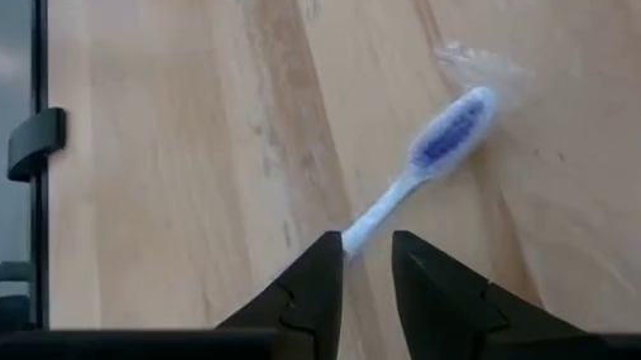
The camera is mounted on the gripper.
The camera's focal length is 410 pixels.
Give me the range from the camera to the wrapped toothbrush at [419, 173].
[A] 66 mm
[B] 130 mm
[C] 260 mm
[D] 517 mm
B
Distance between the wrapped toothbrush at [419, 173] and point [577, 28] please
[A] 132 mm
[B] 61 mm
B
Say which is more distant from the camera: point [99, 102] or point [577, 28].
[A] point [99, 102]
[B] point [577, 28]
A
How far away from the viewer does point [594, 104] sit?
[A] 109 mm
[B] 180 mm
A
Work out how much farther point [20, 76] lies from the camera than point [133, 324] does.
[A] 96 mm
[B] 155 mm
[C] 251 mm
A
